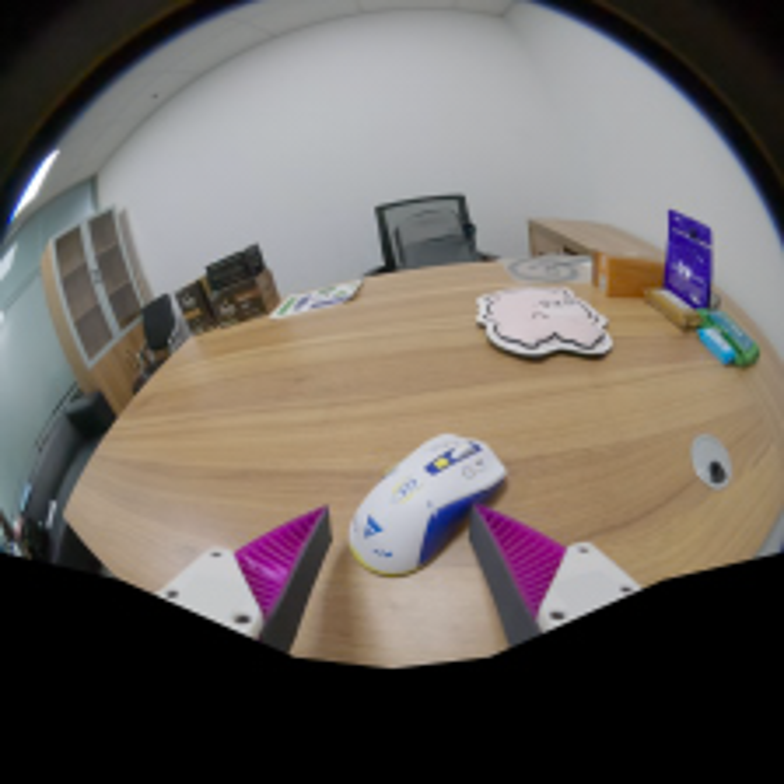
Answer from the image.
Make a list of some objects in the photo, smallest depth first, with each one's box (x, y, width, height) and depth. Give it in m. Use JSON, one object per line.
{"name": "white computer mouse", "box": [350, 434, 158, 140], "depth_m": 0.174}
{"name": "pink cat-shaped mouse pad", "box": [476, 287, 136, 70], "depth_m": 0.385}
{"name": "orange cardboard box", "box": [592, 252, 73, 46], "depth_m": 0.397}
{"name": "colorful paper sheet", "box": [270, 280, 94, 38], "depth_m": 0.659}
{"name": "dark brown box", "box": [210, 280, 56, 46], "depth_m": 0.667}
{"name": "dark brown box", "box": [175, 280, 42, 56], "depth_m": 0.674}
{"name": "wooden cabinet", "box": [528, 220, 137, 42], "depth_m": 1.086}
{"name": "black mesh office chair", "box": [368, 196, 126, 80], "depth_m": 1.187}
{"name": "black mesh office chair", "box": [140, 294, 38, 88], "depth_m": 1.969}

